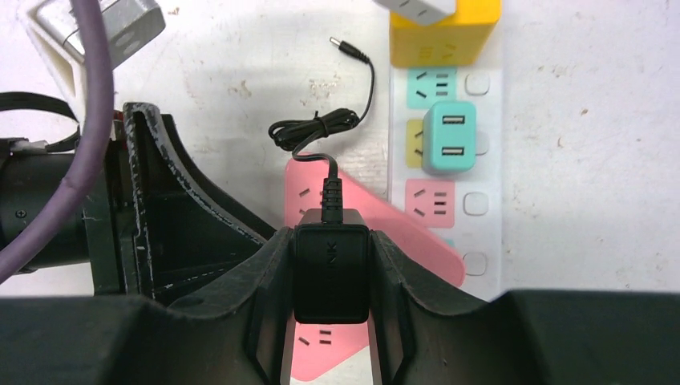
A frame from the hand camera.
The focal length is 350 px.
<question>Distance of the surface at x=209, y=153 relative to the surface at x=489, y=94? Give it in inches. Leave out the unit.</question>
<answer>8.9</answer>
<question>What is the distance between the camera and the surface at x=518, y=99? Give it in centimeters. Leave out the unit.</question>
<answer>26.6</answer>
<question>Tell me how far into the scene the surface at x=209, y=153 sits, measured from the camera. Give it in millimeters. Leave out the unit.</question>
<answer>300</answer>
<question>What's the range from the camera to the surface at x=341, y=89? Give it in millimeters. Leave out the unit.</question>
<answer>285</answer>
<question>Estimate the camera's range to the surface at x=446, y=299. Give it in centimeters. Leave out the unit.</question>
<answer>7.3</answer>
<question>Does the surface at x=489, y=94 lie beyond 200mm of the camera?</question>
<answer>Yes</answer>
